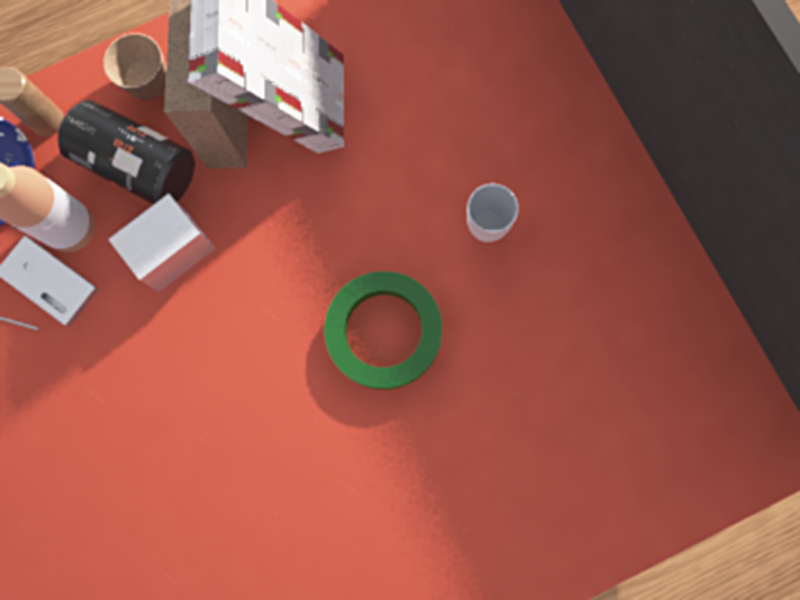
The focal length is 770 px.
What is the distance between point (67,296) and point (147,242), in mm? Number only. 112
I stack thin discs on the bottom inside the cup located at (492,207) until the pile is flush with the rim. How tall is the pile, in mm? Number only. 60
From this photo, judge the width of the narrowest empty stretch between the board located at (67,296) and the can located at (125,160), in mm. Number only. 90
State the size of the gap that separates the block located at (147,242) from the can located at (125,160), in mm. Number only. 5
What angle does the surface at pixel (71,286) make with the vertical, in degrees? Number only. 90
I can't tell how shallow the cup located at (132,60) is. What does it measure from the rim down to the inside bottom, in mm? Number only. 39
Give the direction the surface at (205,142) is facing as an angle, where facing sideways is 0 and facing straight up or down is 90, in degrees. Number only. 0
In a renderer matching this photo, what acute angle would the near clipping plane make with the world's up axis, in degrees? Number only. 79
